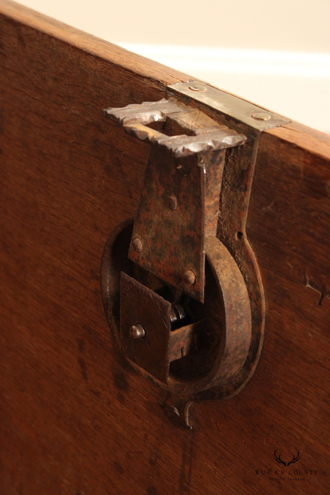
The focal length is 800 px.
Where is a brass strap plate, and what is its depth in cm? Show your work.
Position in the image: (227, 104)
Endpoints: (168, 85), (286, 123)
Apparent size = √((286 − 168)² + (123 − 85)²) = 124 px
Physical size ≈ 5.8 cm
Distance = focal length × physical size / apparent size = 800 × 5.8 / 124 = 37.4 cm
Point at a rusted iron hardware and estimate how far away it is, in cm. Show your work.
Position in the image: (188, 247)
Endpoints: (183, 413), (190, 84)
Apparent size = √((190 − 183)² + (413 − 84)²) = 329 px
Physical size ≈ 15.9 cm
Distance = focal length × physical size / apparent size = 800 × 15.9 / 329 = 38.7 cm
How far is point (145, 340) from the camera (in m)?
0.409
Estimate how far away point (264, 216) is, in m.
0.372
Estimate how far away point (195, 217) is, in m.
0.370
